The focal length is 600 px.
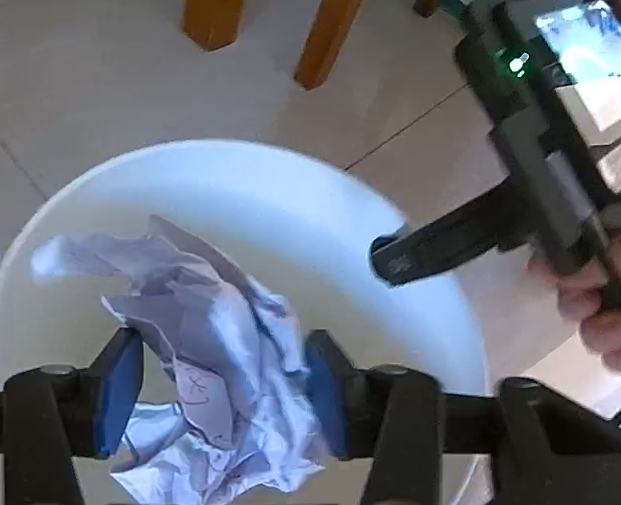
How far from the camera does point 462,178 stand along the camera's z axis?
745 millimetres

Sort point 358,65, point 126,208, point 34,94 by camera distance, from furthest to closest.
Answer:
1. point 358,65
2. point 34,94
3. point 126,208

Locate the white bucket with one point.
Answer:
[429,331]

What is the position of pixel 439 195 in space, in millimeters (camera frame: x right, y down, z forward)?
(159, -68, 714)

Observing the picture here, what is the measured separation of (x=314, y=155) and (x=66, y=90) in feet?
0.985

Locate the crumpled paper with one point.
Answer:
(205, 351)

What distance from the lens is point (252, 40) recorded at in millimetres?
769

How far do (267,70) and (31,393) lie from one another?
704mm

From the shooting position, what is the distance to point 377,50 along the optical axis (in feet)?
2.764

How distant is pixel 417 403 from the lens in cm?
9.2

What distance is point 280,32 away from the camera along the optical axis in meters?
0.797

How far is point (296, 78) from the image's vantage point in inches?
29.37

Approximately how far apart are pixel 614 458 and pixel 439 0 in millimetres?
983

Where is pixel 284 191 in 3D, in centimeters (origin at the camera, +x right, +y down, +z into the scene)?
(-1.4, -3.3, 32.1)

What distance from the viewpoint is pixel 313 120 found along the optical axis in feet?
2.342

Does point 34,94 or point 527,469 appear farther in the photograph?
point 34,94

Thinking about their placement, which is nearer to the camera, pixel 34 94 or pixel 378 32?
pixel 34 94

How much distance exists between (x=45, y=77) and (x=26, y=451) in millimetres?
659

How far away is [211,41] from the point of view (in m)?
0.722
